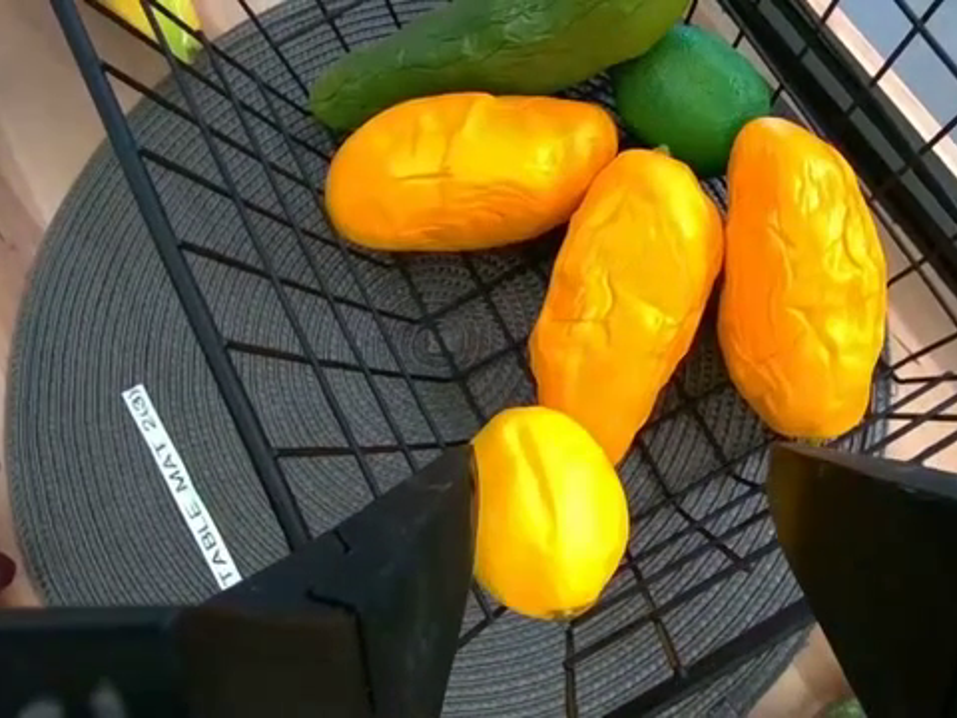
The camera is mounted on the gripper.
Where should a text box go to avoid covering the lime located at x=692, y=90, right or left?
Answer: left
Which way, right or left, would the lime located at x=692, y=90 travel in the picture if someone kicked it straight away from the cucumber located at x=495, y=46?
Answer: right
